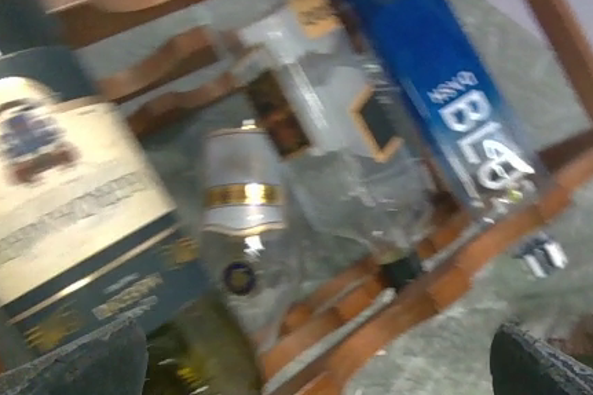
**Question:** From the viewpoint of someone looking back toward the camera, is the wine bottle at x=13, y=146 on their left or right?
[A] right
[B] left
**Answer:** [A]

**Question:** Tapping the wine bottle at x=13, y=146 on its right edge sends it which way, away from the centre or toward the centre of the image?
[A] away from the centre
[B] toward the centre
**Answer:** [A]

